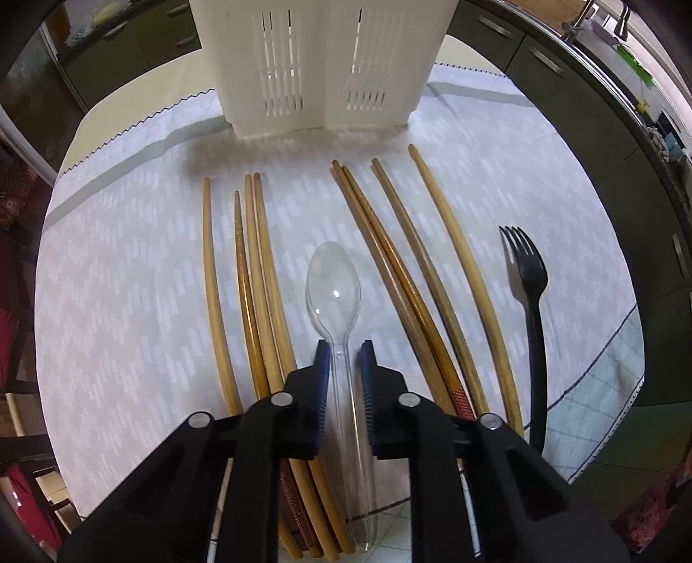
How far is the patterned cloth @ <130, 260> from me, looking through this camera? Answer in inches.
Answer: 5.3
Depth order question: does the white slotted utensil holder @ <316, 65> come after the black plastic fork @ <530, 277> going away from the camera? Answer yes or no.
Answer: No
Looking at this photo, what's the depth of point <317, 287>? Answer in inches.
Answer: 5.4
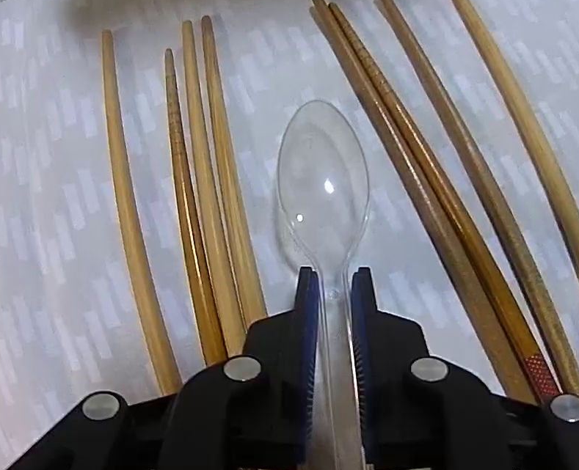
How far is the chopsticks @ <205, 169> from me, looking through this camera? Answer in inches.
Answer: 5.9
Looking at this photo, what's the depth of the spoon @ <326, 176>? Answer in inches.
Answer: 5.6
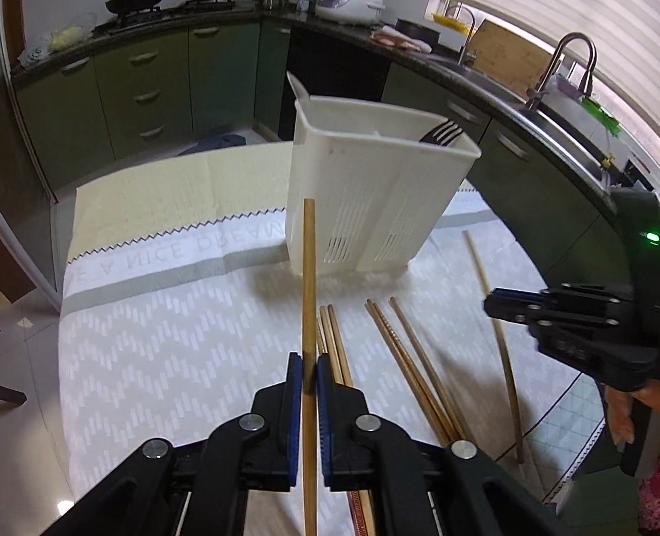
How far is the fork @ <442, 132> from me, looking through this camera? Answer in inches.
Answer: 9.7
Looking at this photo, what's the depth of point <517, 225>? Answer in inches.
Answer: 32.0
